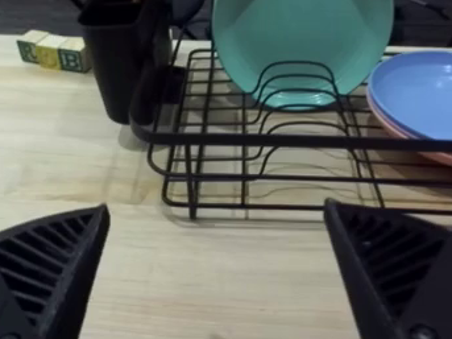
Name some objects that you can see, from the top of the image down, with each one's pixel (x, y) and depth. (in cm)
1. small yellow box: [27, 44]; 58.4 cm
2. small yellow box: [48, 56]; 57.9 cm

